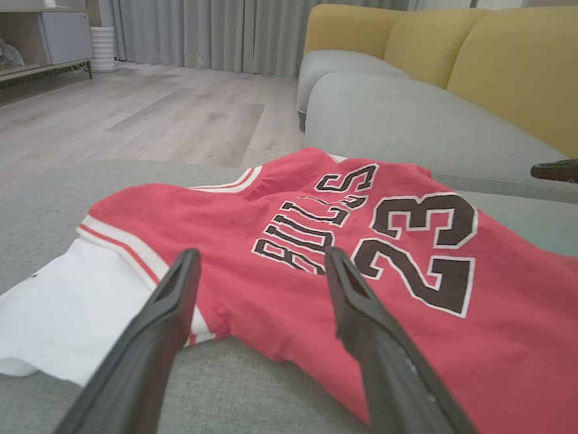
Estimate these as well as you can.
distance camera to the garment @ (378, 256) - 245 millimetres
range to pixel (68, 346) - 163 millimetres
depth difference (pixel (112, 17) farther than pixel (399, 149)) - 2521 millimetres
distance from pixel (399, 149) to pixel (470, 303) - 472 millimetres
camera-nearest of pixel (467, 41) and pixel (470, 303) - pixel (470, 303)
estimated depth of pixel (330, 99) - 1036 millimetres
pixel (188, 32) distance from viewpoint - 3238 millimetres
